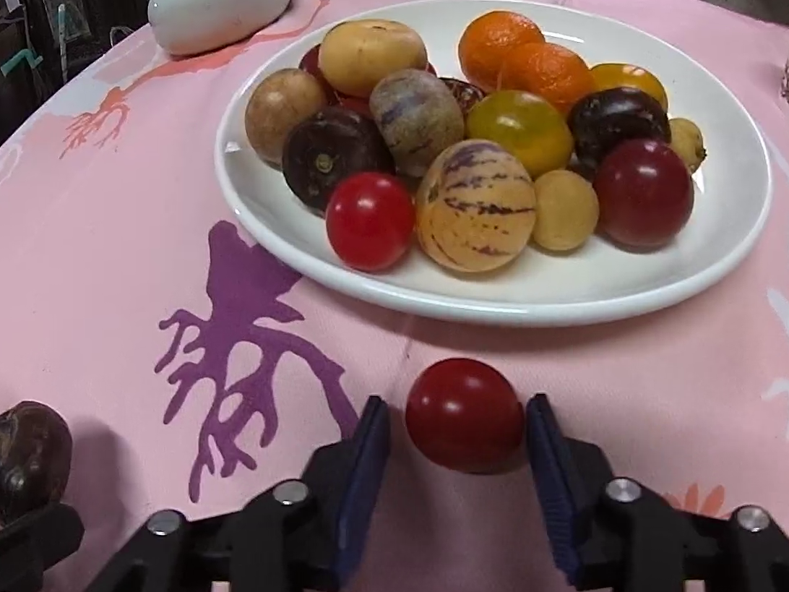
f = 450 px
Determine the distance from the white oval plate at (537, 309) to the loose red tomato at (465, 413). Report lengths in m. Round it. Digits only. 0.03
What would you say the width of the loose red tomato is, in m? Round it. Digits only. 0.03
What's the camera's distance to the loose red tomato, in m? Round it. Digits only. 0.11
